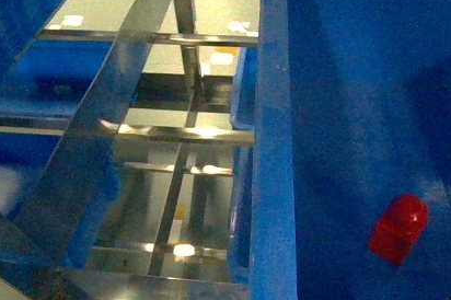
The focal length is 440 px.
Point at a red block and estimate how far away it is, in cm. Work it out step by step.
Pixel: (399, 228)
Endpoints: (381, 215), (417, 238)
Apparent size = sqrt((417 - 381)^2 + (238 - 215)^2) = 43 px
True size: about 3.1 cm
Depth = focal length * true size / apparent size = 440 * 3.1 / 43 = 31.7 cm
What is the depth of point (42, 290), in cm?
35.2
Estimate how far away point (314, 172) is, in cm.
42.8
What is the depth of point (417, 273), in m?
0.357
